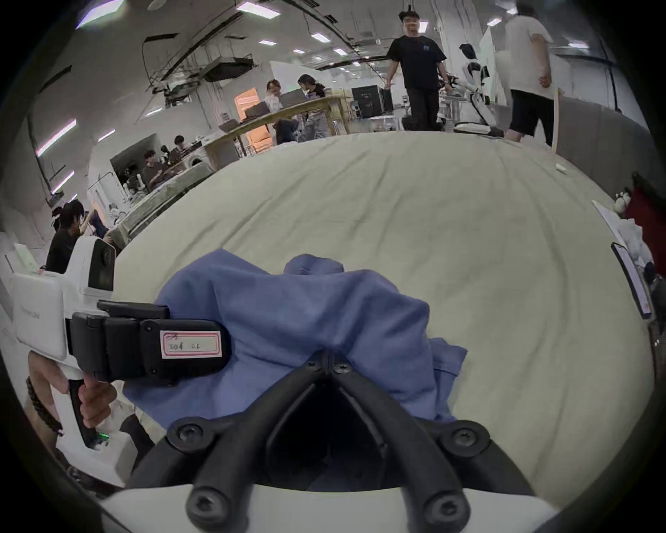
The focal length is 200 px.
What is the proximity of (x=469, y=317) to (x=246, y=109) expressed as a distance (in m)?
2.726

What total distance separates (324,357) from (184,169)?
11.162 ft

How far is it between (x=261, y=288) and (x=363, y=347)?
0.072 metres

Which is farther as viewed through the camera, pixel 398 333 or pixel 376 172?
pixel 376 172

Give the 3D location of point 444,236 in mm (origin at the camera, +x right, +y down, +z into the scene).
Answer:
(126, -34, 199)

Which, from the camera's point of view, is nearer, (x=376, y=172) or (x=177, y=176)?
(x=376, y=172)

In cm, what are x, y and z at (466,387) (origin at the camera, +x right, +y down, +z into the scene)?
(8.9, 8.1, 9.6)

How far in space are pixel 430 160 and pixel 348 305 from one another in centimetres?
44.2

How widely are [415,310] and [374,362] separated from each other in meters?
0.037

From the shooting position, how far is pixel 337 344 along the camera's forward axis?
98 mm

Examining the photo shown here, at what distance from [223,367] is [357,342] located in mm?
110

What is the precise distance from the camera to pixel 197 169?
1.571 m

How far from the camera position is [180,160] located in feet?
6.808

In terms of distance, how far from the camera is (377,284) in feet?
0.366

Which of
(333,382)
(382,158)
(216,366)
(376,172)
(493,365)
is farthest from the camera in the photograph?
(382,158)

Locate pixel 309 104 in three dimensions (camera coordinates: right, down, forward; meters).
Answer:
(-0.200, -1.396, 1.321)

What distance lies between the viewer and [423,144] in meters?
0.503

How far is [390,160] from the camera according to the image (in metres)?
0.411

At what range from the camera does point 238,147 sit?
2.392m

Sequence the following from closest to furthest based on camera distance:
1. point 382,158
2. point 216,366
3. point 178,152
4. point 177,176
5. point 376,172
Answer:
point 216,366, point 376,172, point 382,158, point 177,176, point 178,152

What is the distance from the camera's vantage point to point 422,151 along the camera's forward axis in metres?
0.443

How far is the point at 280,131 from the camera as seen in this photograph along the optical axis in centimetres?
219.3

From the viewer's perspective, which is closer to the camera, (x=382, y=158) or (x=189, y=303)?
(x=189, y=303)
